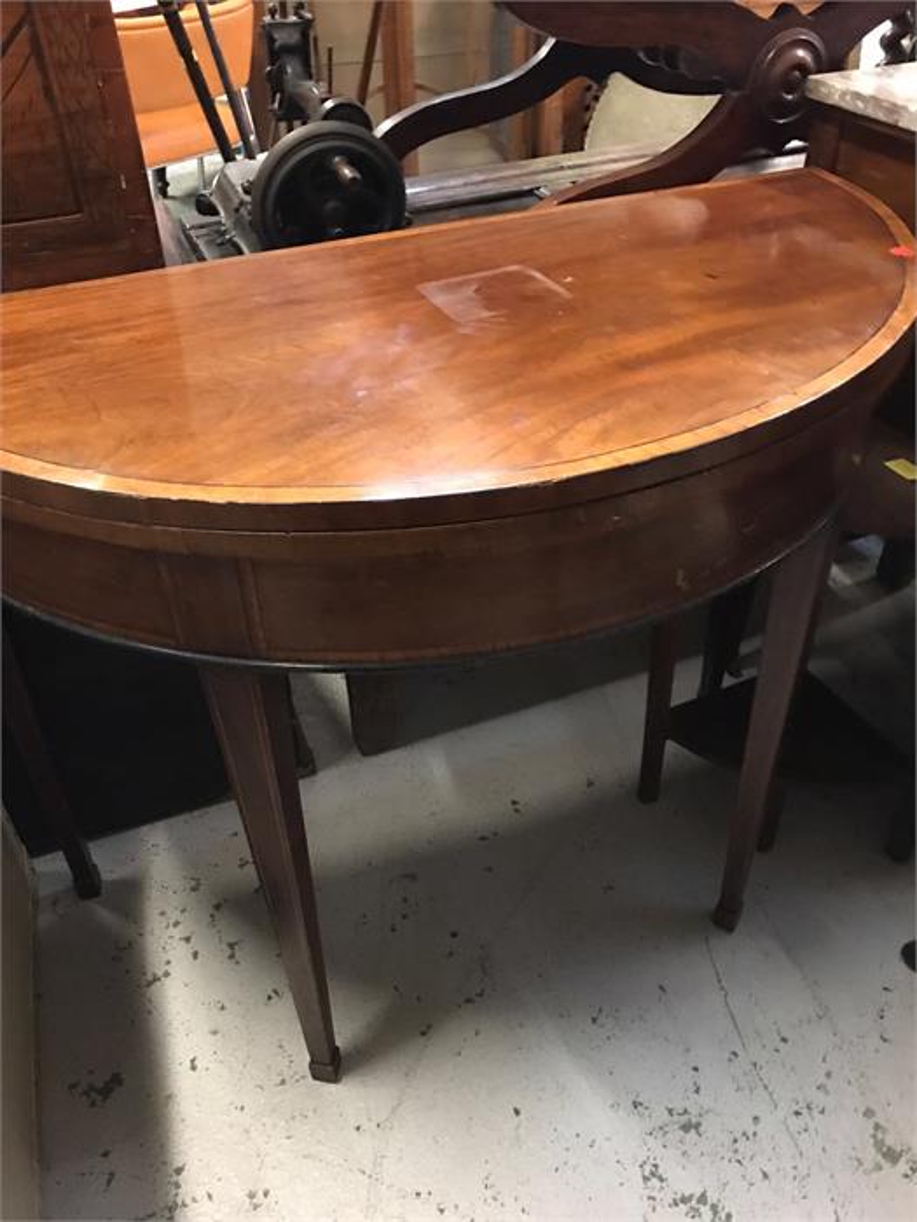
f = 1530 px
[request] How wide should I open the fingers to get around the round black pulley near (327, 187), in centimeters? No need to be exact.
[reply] about 15 centimeters
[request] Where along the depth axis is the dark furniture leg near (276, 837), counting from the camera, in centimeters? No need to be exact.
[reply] about 169 centimeters
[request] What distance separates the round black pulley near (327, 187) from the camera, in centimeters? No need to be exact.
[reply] about 195 centimeters
